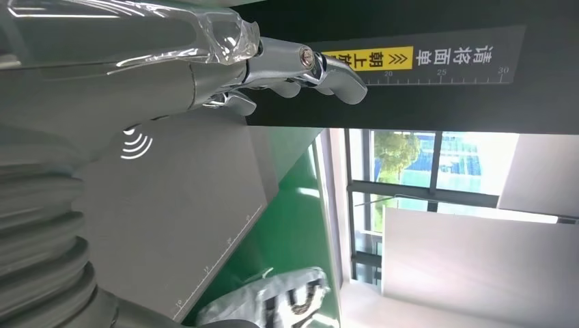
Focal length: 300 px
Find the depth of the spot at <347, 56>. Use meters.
0.265

